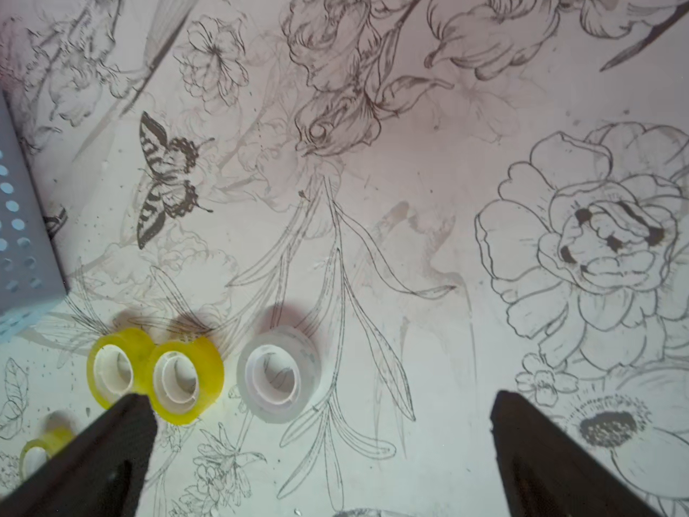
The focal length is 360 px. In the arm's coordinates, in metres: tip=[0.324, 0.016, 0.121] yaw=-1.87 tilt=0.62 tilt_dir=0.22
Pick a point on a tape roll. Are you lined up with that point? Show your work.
Tape roll: pixel (277, 369)
Spot straight below the gripper: (392, 321)
Gap right in the picture ≈ -0.072 m
Gap up in the picture ≈ -0.034 m
Picture right, in the arm's axes = (cos(yaw), sin(yaw)) = (cos(-1.87), sin(-1.87)) = (-0.295, -0.956)
Picture up, in the arm's axes = (-sin(yaw), cos(yaw)) = (0.956, -0.295)
Move = gap right × picture right + gap up × picture up = -0.072 × (-0.295, -0.956) + (-0.034) × (0.956, -0.295) = (-0.011, 0.079) m
Target = tip + move = (0.324, 0.016) + (-0.011, 0.079) = (0.313, 0.095) m
Length of the move = √((-0.011)² + 0.079²) = 0.080 m
Lined up (within 0.02 m)? 0.080 ≥ 0.02, so no
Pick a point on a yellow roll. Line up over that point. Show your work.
Yellow roll: pixel (119, 356)
Spot straight below the gripper: (392, 321)
Gap right in the picture ≈ -0.199 m
Gap up in the picture ≈ -0.038 m
Picture right, in the arm's axes = (cos(yaw), sin(yaw)) = (cos(-1.87), sin(-1.87)) = (-0.295, -0.956)
Picture up, in the arm's axes = (-sin(yaw), cos(yaw)) = (0.956, -0.295)
Move = gap right × picture right + gap up × picture up = -0.199 × (-0.295, -0.956) + (-0.038) × (0.956, -0.295) = (0.022, 0.201) m
Target = tip + move = (0.324, 0.016) + (0.022, 0.201) = (0.346, 0.217) m
Length of the move = √(0.022² + 0.201²) = 0.202 m
Already lined up (within 0.02 m)? 0.202 ≥ 0.02, so no
